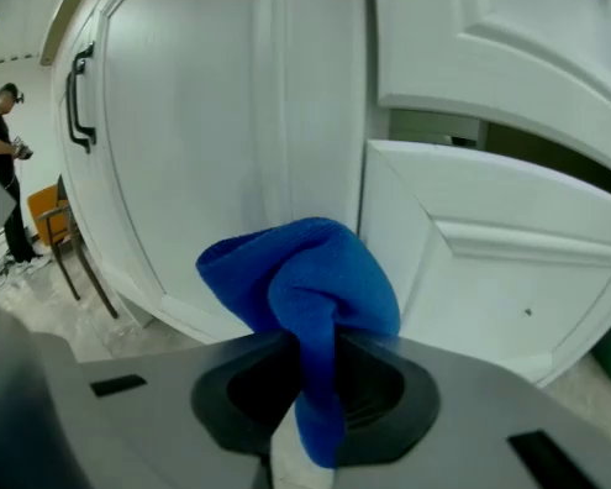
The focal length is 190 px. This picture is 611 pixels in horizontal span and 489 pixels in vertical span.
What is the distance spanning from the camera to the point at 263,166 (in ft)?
0.298

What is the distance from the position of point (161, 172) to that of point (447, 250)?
195mm

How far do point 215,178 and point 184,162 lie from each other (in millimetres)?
28

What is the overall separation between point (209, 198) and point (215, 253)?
4.0 cm

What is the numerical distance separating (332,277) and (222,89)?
110 mm

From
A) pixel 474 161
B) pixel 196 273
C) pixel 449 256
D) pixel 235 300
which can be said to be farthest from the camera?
pixel 196 273

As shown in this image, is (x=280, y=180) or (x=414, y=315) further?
(x=414, y=315)

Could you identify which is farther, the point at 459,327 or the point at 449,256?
the point at 459,327

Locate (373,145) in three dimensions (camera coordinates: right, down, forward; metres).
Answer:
(0.028, -0.042, 0.069)

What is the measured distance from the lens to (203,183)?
110 millimetres

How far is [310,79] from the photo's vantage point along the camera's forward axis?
62 millimetres

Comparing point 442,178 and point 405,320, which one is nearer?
point 442,178

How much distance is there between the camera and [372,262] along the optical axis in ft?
0.304

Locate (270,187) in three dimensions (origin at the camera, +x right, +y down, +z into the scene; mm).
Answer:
(-19, -30, 96)

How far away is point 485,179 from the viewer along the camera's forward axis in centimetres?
5.7

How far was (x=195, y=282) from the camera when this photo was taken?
18.2cm

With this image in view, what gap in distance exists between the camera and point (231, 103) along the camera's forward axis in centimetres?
7.7

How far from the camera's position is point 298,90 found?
6.6 centimetres

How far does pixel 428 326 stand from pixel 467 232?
8.0 cm

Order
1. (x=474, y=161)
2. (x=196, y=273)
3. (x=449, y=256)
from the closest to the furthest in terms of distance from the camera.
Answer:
(x=474, y=161)
(x=449, y=256)
(x=196, y=273)

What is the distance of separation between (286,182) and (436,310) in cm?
12.5

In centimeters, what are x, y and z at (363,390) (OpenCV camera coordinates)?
(2.5, 6.6, 7.0)

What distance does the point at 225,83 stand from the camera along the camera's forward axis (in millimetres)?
72
